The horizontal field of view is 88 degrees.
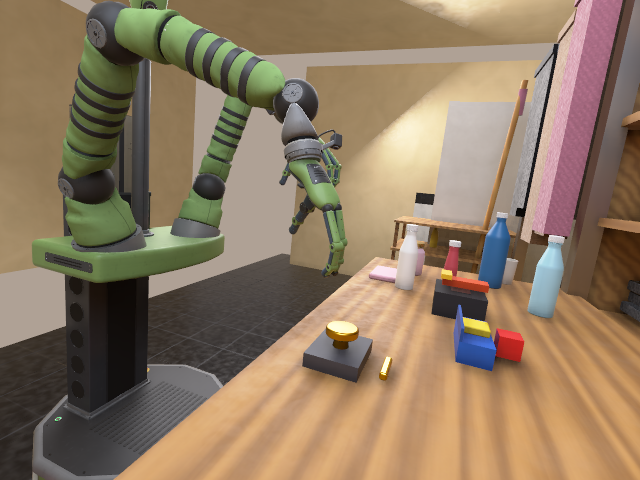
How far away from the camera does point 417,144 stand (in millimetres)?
3919

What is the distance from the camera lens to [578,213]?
1.17m

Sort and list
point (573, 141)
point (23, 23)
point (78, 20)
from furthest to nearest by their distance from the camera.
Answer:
1. point (78, 20)
2. point (23, 23)
3. point (573, 141)

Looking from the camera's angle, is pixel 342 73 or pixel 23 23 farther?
pixel 342 73

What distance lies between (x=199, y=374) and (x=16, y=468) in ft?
2.24

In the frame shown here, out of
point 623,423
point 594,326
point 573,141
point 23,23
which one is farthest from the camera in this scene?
point 23,23

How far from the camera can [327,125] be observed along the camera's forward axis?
4.28 m

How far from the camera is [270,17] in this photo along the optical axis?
3.56 meters

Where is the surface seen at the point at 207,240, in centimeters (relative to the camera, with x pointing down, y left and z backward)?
(0.2, 39.7, -116.0)

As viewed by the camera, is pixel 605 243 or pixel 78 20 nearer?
pixel 605 243

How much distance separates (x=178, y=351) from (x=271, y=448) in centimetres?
201.5

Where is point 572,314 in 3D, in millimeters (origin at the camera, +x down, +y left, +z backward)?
(213, -721, -938)

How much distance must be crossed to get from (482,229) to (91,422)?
2291mm

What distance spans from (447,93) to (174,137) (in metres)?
3.79

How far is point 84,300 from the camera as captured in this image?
1.09m

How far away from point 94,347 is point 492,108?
278.5 cm

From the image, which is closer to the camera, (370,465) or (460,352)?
(370,465)

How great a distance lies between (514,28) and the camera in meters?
3.28

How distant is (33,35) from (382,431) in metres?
4.47

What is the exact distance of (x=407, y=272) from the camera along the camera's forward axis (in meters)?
0.99

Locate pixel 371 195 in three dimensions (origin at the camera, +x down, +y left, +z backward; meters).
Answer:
(-0.567, -0.656, -4.183)

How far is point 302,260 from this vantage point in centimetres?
463.2

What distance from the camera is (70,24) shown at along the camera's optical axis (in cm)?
339.5
